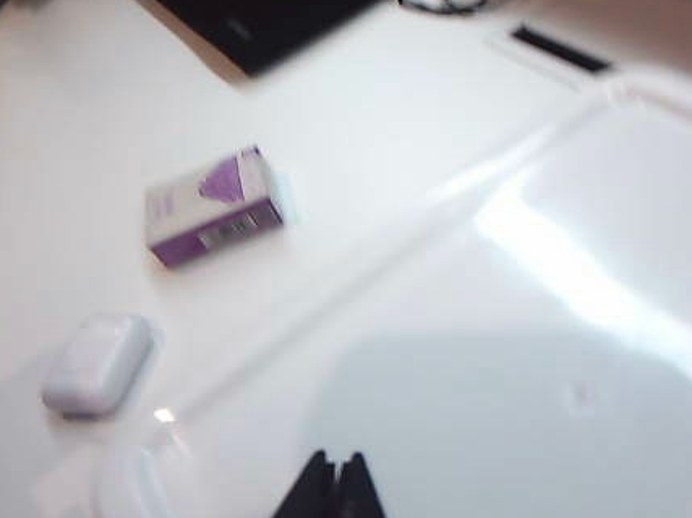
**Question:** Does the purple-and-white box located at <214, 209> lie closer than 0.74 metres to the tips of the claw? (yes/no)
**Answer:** Yes.

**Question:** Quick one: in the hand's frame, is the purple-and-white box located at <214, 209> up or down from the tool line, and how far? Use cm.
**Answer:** 14.7 centimetres down.

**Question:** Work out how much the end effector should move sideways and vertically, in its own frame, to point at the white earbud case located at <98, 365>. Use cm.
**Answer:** 15.1 centimetres to the left and 18.4 centimetres down.

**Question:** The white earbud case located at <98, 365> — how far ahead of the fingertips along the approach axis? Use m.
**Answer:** 0.207 metres.

